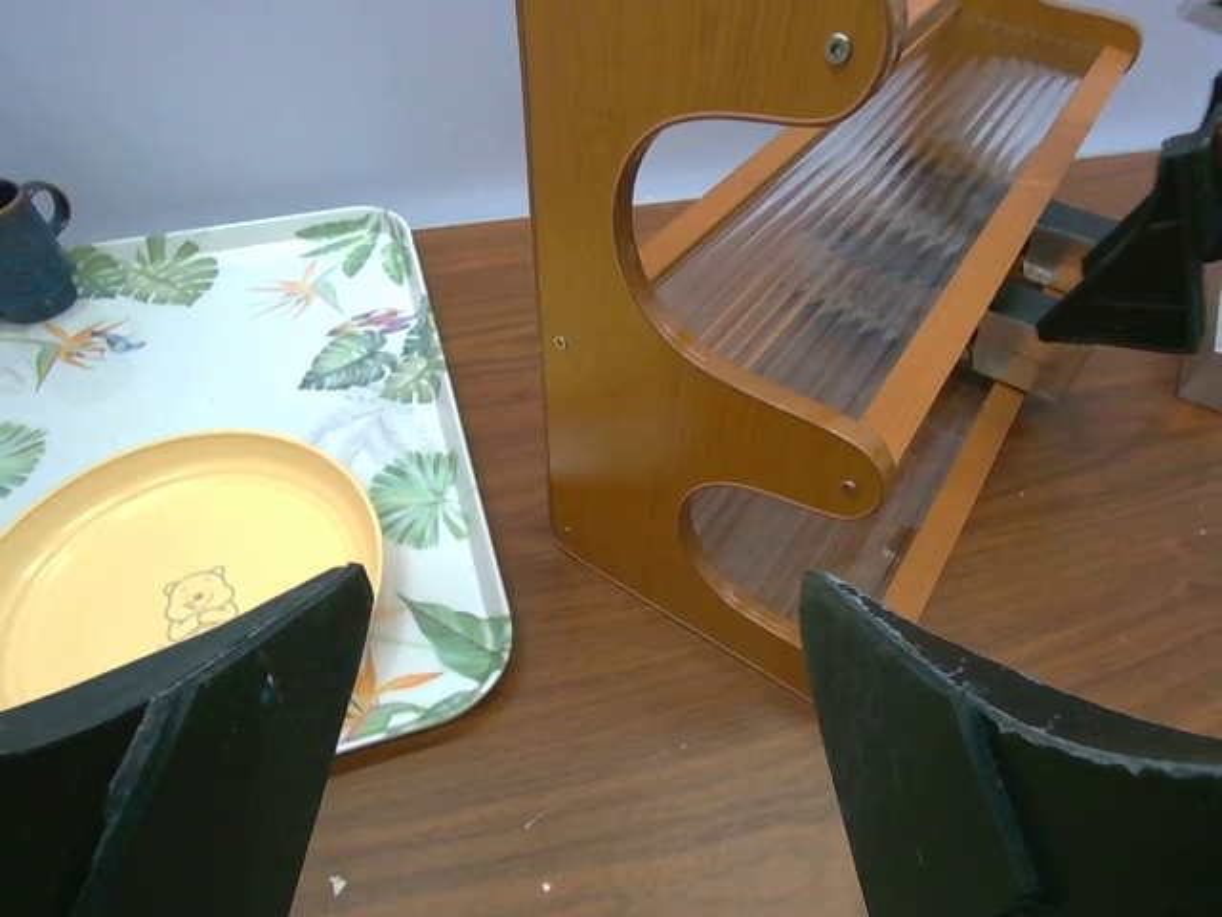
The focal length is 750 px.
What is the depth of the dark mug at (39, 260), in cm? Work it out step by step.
Physical size ≈ 9.5 cm
Endpoints: (39, 182), (39, 319)
Size in the image = 319 − 182 = 137 px
Depth = focal length × physical size / size in the image = 750 × 9.5 / 137 = 52.0 cm
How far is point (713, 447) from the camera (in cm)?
28.7
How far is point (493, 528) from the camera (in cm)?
42.9
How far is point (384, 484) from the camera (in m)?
0.439
